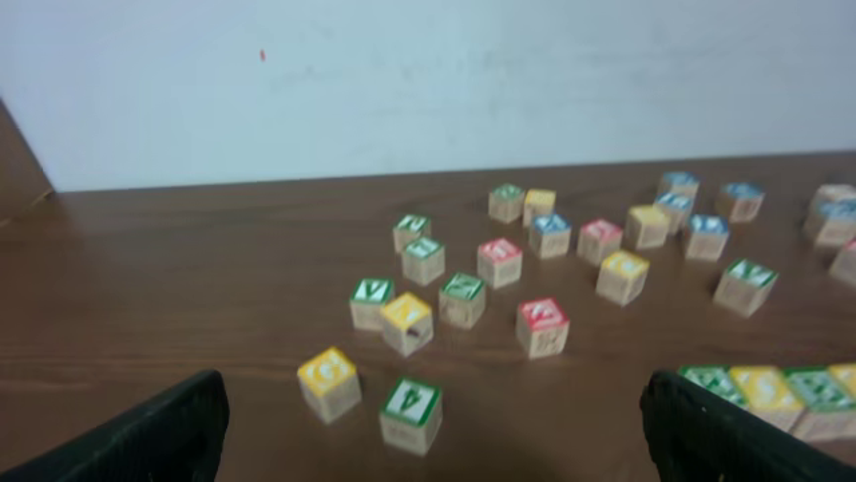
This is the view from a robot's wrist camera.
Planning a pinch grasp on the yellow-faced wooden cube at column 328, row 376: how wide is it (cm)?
3.8
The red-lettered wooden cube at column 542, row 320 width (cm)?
4.2
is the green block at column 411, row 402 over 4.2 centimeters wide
No.
